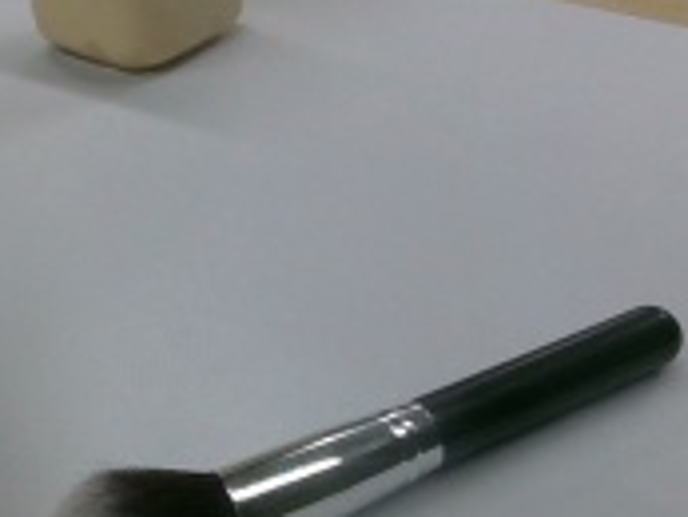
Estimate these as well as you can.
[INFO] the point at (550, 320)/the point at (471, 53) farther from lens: The point at (471, 53)
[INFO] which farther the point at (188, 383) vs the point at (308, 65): The point at (308, 65)
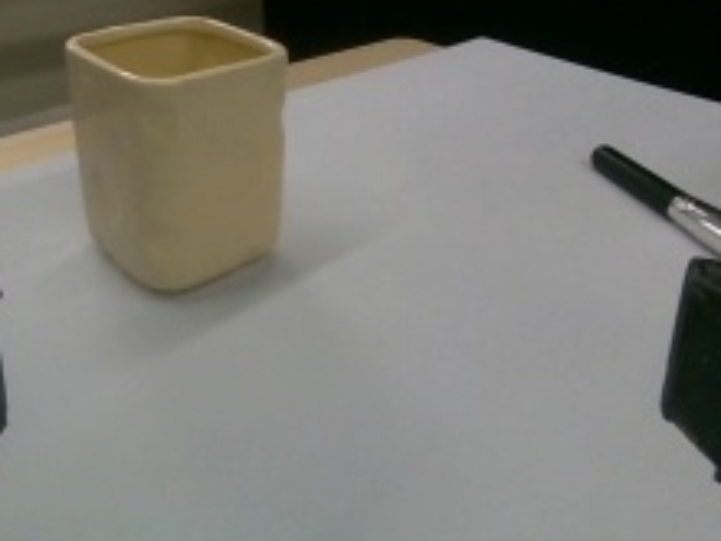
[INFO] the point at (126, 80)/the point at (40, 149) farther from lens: The point at (40, 149)
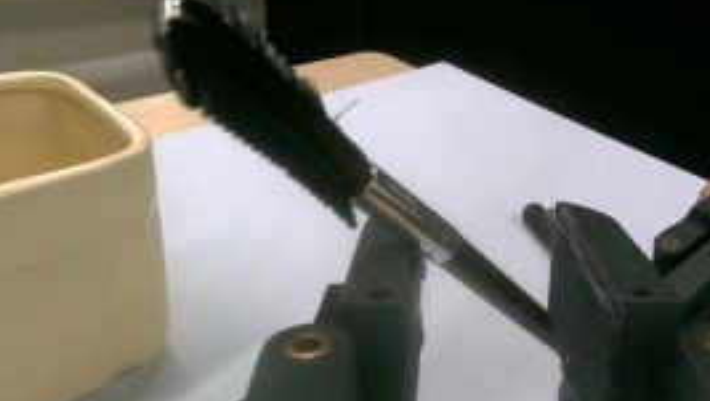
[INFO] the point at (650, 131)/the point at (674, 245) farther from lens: The point at (650, 131)
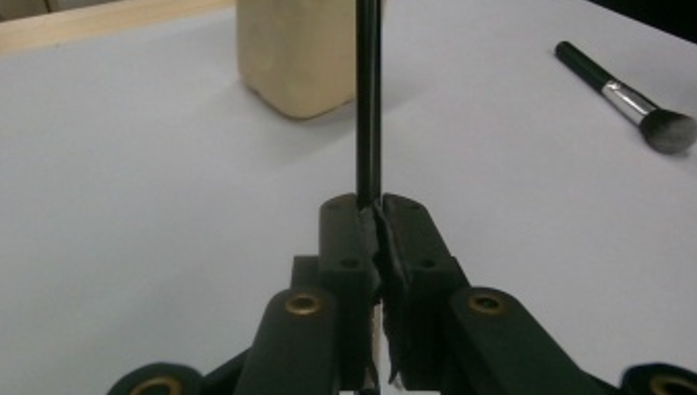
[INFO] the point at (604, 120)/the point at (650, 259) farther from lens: The point at (604, 120)
